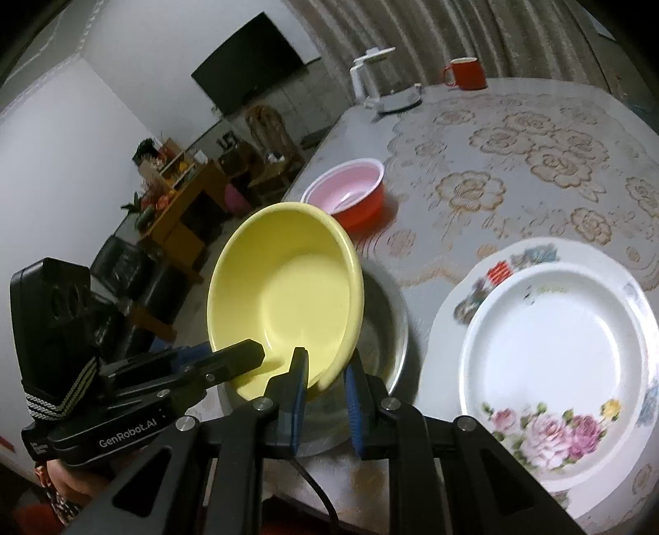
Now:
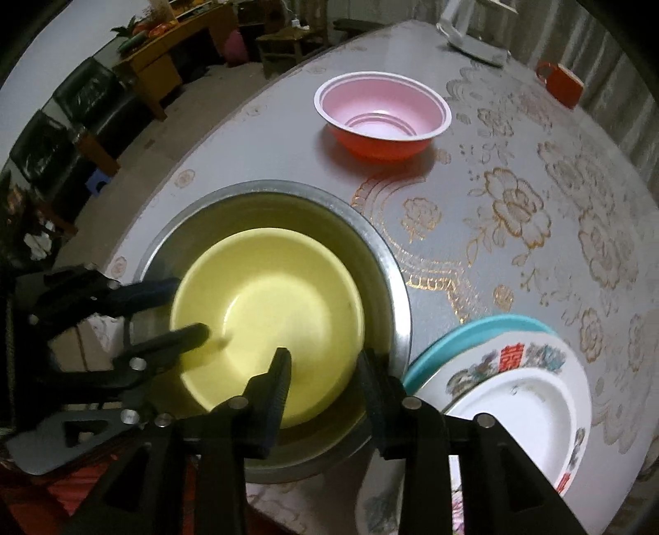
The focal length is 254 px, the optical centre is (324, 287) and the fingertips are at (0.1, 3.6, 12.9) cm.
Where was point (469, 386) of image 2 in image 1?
[474, 311]
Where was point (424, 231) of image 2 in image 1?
[408, 249]
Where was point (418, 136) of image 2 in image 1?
[369, 191]
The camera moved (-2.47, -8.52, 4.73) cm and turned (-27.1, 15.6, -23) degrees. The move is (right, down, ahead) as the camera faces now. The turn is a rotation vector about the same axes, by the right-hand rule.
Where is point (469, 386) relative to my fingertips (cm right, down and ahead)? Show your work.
Same point in image 1: (474, 311)
Lens distortion: significant, but it mostly cancels in the depth
Without the rotation = (474, 311) rotated by (27.1, -15.6, 23) degrees = (399, 234)
Parallax in y = 234 - 386 = -152 px
Pixels from centre = 234 - 287 = -53 px
Depth = (focal length * move down - pixels from centre * move ahead) / parallax = (254 * (-8.52) - (-53) * 4.73) / (-152) = (-2164.08 - (-250.69)) / (-152) = -1913.39 / (-152) = 12.6 cm
Right of the camera: about 8.7 cm
Down from the camera: about 5.9 cm
Offset = (right, down, depth) - fingertips = (8.7, 5.9, 12.6) - (0.1, 3.6, 12.9) = (8.6, 2.3, -0.3) cm
Between the fingers? no
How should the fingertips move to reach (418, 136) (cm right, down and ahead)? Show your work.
Same point in image 1: (369, 191)
Lens distortion: too large to triangulate
Depth by eye: about 14.7 cm
Right of the camera: about 6.7 cm
Down from the camera: about -10.7 cm
Offset = (right, down, depth) - fingertips = (6.7, -10.7, 14.7) - (0.1, 3.6, 12.9) = (6.6, -14.3, 1.8) cm
Between the fingers? no
